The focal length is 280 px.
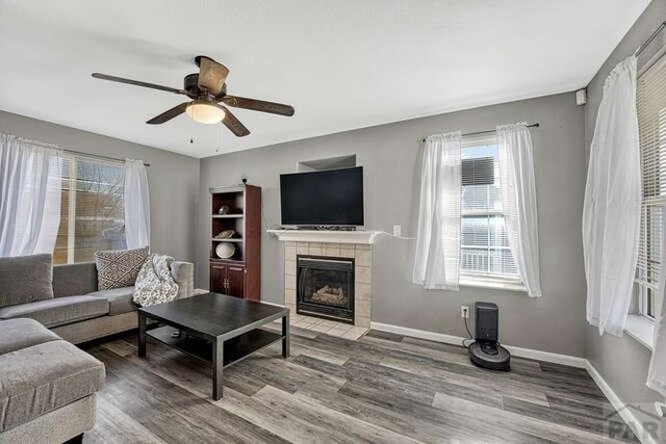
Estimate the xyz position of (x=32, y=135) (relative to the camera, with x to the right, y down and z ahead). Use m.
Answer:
(-3.38, -0.97, 3.17)

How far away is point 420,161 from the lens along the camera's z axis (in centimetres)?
303

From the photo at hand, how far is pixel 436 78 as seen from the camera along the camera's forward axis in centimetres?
231

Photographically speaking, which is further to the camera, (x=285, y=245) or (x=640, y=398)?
(x=285, y=245)

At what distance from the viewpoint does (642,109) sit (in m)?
1.68

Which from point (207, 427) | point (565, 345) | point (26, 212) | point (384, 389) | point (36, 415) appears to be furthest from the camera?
point (26, 212)

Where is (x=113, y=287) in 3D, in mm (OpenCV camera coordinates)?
(-2496, 747, 3203)

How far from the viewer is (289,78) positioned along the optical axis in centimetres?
232

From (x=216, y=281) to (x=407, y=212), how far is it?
2987mm

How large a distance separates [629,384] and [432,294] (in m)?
1.48

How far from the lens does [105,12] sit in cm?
159

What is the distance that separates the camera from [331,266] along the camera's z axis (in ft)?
11.7

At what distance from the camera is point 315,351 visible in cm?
267

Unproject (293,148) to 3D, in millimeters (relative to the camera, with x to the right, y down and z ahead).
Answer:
(-546, -1034, 3934)

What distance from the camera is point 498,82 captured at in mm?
2361

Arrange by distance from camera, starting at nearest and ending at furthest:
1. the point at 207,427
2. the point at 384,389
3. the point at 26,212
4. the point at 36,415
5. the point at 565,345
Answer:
1. the point at 36,415
2. the point at 207,427
3. the point at 384,389
4. the point at 565,345
5. the point at 26,212

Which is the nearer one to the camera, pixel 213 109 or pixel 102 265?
pixel 213 109

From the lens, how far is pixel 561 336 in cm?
245

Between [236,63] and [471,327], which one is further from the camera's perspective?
[471,327]

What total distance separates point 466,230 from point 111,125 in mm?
4252

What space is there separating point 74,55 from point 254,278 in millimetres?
2945

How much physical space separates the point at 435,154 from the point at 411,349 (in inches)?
77.1

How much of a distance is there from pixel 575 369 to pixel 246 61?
3620mm
